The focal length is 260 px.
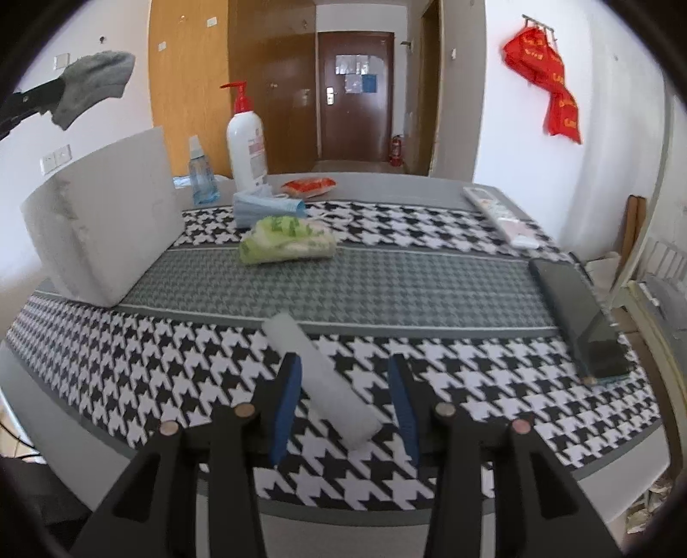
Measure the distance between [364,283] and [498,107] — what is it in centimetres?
127.6

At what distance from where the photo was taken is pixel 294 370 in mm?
104

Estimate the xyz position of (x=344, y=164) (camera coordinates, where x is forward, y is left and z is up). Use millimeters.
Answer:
(3330, -1, 1762)

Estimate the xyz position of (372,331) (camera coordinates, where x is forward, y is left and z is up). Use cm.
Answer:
(18.7, -2.1, -2.8)

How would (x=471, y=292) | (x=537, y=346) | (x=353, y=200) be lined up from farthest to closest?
1. (x=353, y=200)
2. (x=471, y=292)
3. (x=537, y=346)

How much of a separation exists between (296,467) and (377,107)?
3887 mm

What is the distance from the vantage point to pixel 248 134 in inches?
12.01

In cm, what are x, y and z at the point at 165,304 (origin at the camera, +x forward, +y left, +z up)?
(20.9, 16.9, -1.2)

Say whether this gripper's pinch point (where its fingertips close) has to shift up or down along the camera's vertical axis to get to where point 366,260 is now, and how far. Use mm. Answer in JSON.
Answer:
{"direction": "up", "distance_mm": 67}

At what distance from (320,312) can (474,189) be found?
1.206 ft

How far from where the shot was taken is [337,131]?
3.217 m

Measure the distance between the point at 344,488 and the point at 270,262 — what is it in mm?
209

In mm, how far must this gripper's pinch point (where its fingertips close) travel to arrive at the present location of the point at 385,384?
41

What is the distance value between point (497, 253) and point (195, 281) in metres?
0.334

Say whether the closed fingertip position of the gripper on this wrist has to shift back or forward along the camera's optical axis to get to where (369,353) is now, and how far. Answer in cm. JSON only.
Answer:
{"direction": "forward", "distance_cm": 4.4}

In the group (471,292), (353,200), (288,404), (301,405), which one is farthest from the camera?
(353,200)

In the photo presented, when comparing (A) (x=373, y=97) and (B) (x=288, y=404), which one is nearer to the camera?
(B) (x=288, y=404)

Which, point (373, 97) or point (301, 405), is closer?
point (301, 405)

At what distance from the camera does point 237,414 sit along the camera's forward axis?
0.071 metres

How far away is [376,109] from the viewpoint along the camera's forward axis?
9.702 ft

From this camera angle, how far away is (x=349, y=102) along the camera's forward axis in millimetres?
2923

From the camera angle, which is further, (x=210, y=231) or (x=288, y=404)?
(x=210, y=231)

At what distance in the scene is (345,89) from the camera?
2.794m

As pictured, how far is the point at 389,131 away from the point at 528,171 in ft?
8.878

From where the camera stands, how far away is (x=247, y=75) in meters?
1.099

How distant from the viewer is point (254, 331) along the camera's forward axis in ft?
0.615

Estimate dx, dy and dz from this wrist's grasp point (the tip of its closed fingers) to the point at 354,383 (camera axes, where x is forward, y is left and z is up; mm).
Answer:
(27, -6, -20)
